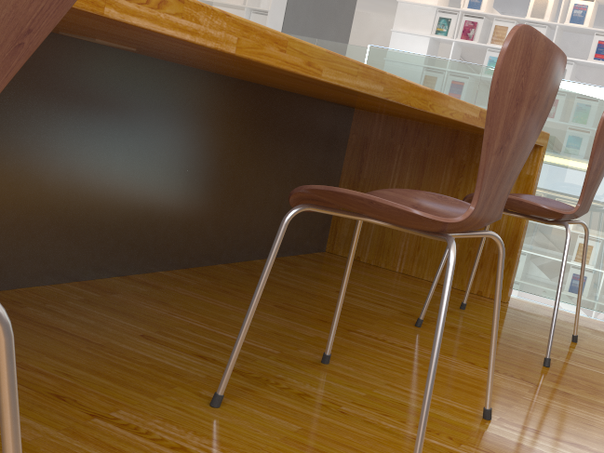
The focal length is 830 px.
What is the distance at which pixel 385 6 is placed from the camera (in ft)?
42.2

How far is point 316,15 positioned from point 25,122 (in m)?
9.78

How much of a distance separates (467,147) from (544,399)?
4.26ft

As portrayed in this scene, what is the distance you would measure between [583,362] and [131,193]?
1.28m

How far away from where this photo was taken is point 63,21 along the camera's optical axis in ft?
3.85

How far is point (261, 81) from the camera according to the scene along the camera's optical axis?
2111mm

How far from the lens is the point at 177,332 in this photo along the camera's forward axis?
175 centimetres

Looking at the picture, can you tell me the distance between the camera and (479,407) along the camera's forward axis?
1.63 metres

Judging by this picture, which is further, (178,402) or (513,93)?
(178,402)

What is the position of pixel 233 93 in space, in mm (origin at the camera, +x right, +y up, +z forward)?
(-195, 379, 2388)

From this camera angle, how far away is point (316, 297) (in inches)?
92.6

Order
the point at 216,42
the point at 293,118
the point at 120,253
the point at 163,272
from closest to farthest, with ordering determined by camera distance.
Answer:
the point at 216,42 → the point at 120,253 → the point at 163,272 → the point at 293,118

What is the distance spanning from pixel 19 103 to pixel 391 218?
89 centimetres

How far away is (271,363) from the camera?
1667 millimetres

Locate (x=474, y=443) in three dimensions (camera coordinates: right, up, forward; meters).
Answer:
(0.30, -0.38, 1.43)

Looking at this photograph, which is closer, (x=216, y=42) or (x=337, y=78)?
(x=216, y=42)

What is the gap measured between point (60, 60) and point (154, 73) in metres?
0.31

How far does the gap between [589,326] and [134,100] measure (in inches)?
65.2

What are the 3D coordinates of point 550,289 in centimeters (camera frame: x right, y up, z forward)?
(89, -23, 290)

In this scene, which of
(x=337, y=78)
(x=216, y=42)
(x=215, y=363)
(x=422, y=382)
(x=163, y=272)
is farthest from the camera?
(x=163, y=272)

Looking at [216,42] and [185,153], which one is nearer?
[216,42]

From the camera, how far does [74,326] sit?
1.66 m

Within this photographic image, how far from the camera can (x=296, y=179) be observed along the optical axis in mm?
2834
